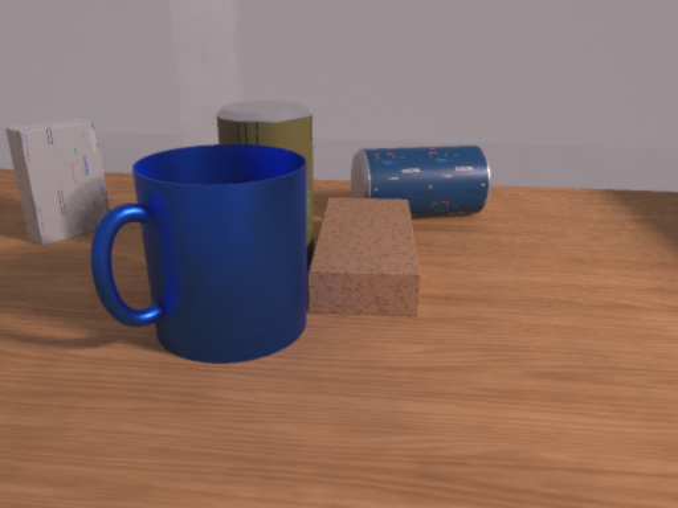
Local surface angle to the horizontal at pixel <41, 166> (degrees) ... 90°
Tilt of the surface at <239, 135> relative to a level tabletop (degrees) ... 90°
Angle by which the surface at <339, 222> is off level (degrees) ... 0°
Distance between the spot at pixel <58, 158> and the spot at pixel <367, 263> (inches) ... 11.0 inches
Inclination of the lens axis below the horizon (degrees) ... 23°
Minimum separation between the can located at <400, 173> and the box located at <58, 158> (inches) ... 8.9 inches
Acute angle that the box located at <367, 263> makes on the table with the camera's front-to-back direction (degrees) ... 3°
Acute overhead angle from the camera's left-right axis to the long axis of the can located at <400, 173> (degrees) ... 11°
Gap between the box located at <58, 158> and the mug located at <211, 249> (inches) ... 6.7 inches
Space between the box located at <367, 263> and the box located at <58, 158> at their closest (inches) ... 7.8 inches
